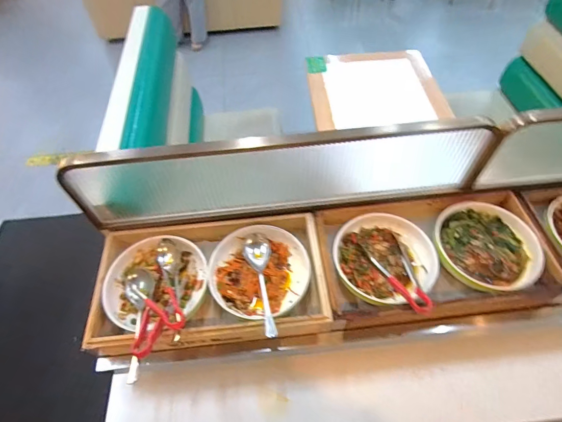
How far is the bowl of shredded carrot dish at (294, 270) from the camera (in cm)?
87.2
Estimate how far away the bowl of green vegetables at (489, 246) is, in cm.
87.4
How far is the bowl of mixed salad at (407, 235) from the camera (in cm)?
87.6
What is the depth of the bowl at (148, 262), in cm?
84.9
